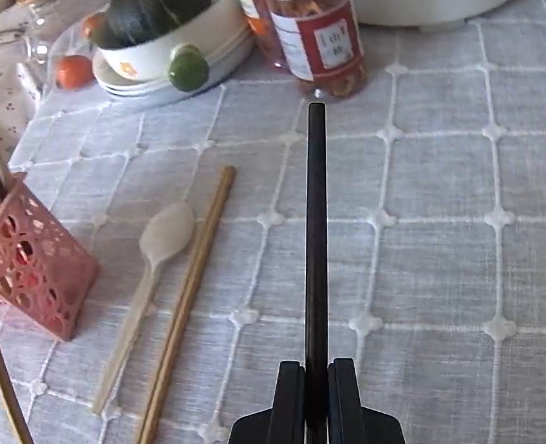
the spot at (161,153) distance to camera: 38.0 centimeters
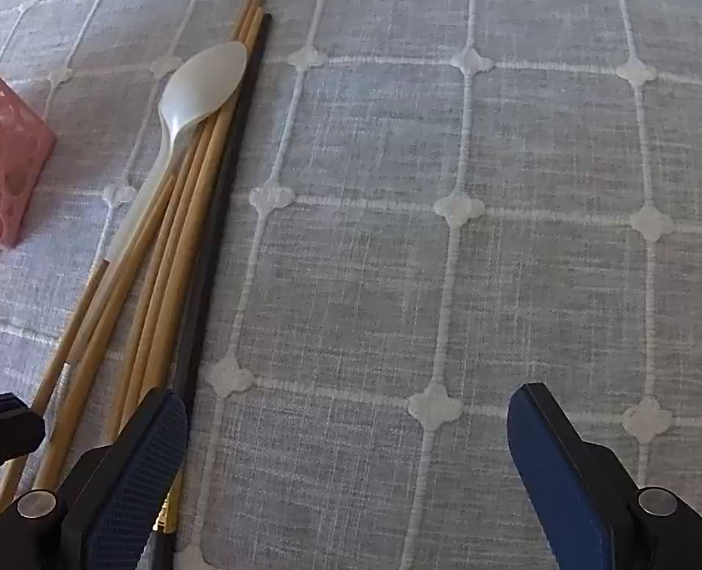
the spot at (250,547) distance to camera: 16.3 centimeters
